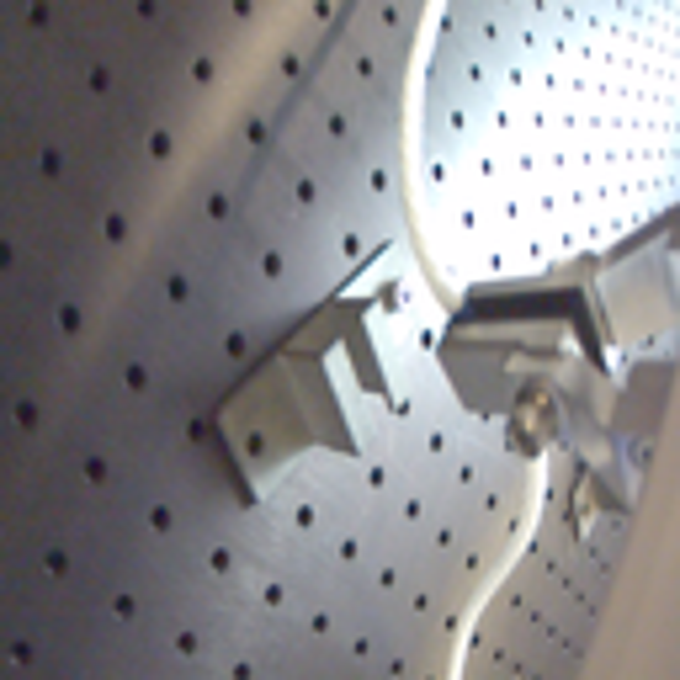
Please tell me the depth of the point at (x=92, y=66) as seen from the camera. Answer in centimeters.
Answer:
14.7 cm
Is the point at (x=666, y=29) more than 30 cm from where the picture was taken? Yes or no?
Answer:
yes
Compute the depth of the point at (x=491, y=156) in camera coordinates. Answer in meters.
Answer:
0.258 m
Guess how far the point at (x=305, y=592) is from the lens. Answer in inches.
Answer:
7.8 in
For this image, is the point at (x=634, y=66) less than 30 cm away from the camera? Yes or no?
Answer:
no
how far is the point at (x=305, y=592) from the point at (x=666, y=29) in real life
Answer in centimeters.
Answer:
47.0 cm
